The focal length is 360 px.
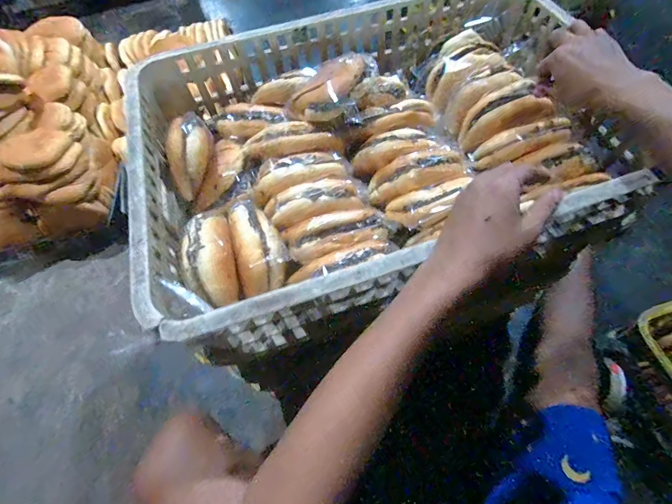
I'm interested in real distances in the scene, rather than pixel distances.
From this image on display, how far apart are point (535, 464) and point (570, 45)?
0.536 meters

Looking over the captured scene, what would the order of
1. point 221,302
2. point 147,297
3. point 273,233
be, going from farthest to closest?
point 273,233
point 221,302
point 147,297

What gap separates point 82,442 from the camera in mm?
763

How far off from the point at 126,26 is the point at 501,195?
1.986m

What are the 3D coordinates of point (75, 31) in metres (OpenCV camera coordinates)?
(-0.818, -0.695, 1.103)

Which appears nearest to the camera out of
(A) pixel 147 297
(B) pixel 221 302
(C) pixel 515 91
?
(A) pixel 147 297

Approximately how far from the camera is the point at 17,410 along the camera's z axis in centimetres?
82.9

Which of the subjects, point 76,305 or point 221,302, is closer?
point 221,302

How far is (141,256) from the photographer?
0.342m

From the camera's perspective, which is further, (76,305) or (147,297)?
(76,305)

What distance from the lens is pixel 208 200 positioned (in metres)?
0.484

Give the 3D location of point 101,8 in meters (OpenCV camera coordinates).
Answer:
(-1.042, -1.089, 1.555)

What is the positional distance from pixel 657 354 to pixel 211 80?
911 millimetres

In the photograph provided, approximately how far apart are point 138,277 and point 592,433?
63.9cm

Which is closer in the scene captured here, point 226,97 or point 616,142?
point 616,142

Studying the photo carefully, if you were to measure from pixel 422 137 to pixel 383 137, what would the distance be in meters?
0.056

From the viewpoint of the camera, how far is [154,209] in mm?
393

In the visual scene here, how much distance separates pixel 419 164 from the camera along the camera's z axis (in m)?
0.444

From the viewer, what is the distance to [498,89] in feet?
1.620

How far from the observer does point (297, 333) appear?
429 mm

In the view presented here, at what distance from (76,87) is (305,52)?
86.8 cm

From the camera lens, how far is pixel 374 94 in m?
0.521

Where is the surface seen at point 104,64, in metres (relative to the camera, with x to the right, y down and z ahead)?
(-0.789, -0.640, 1.198)
